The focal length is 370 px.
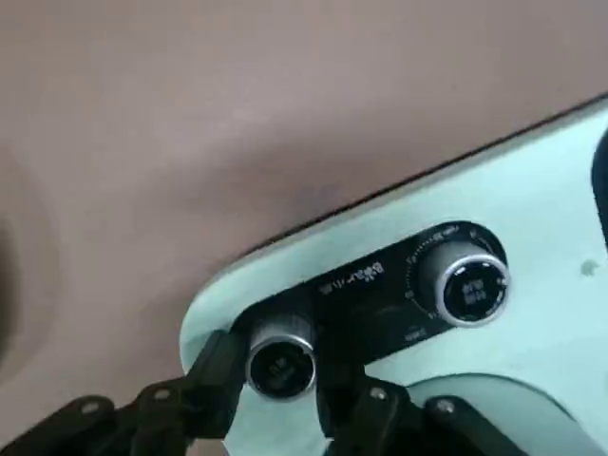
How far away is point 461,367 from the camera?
0.581 feet

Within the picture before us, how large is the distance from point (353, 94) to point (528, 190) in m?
0.099

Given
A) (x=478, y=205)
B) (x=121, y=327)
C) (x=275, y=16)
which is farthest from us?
(x=121, y=327)

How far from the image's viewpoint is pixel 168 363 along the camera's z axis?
0.226m

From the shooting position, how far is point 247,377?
149mm

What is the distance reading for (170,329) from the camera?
0.727ft

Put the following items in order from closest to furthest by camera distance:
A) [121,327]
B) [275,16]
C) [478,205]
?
[478,205] → [275,16] → [121,327]

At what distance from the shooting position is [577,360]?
0.179 metres

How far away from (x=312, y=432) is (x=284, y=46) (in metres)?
0.198

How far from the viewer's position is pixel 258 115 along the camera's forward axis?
0.652 feet

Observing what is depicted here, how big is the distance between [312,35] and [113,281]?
0.177 meters

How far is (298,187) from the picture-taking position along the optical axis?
208 mm

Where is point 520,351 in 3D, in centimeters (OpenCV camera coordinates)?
(10.3, 5.8, 17.7)

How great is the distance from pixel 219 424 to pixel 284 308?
0.062 m

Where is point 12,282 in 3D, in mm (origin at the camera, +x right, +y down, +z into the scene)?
(-171, 29, 211)

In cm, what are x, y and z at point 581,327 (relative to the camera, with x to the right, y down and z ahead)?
(13.2, 4.6, 17.5)

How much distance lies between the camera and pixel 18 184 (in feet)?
0.656

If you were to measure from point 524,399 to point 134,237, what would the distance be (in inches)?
8.60

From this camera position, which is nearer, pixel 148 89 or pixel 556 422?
pixel 556 422

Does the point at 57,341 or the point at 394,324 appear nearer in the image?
the point at 394,324

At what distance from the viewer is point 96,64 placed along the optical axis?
0.189 m

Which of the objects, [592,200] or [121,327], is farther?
[121,327]

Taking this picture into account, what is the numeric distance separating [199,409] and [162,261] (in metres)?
0.122
